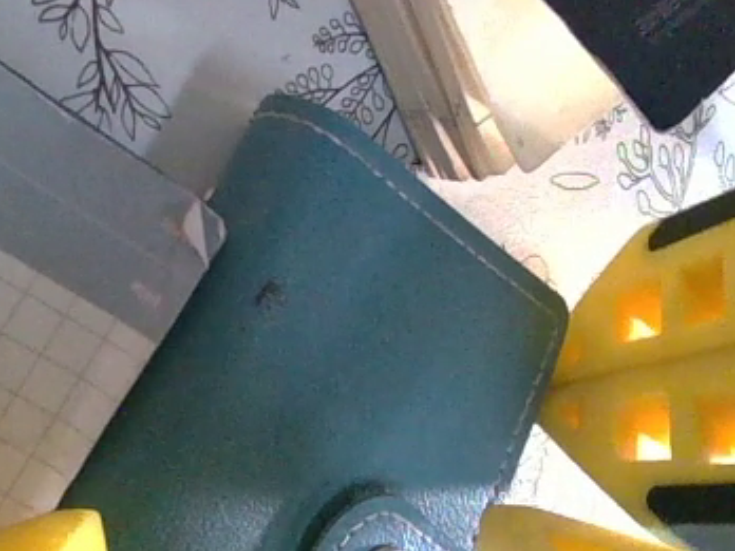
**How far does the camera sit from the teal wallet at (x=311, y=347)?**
Approx. 0.107 metres.

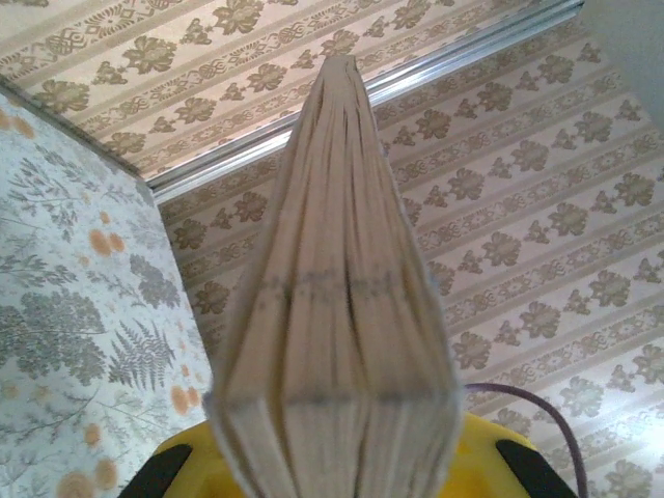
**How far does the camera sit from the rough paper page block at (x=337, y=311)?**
Approx. 0.062 metres.

